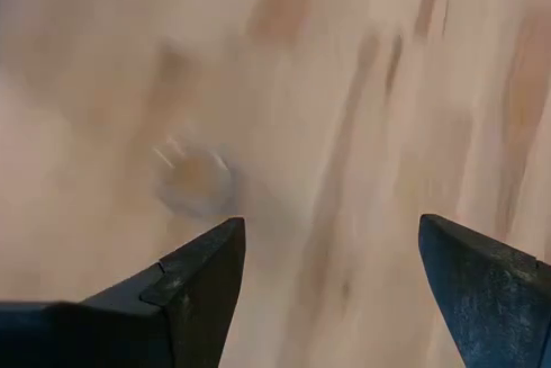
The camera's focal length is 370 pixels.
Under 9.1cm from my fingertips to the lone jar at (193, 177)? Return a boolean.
False
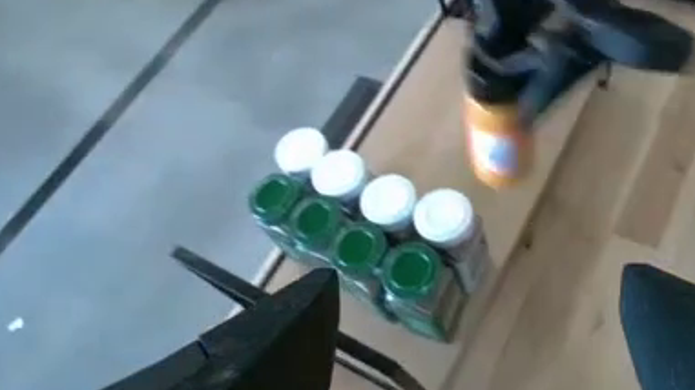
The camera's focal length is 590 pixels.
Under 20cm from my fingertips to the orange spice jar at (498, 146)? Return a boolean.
False
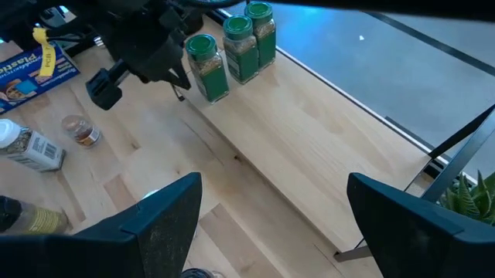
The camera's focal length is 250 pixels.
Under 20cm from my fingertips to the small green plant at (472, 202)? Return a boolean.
False
